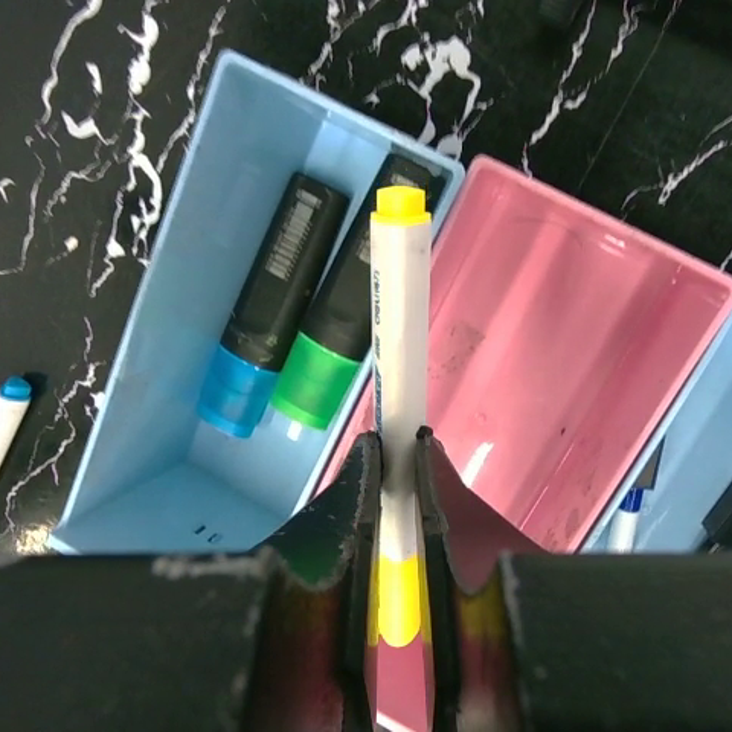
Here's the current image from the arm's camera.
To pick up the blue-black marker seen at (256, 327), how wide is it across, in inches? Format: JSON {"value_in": 1.0}
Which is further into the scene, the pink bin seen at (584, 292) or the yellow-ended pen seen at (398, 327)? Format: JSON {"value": "pink bin"}
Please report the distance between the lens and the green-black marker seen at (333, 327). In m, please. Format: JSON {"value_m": 0.220}
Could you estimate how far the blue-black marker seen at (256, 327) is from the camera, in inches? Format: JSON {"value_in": 9.0}
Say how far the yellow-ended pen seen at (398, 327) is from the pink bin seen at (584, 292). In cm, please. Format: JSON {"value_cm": 11.5}
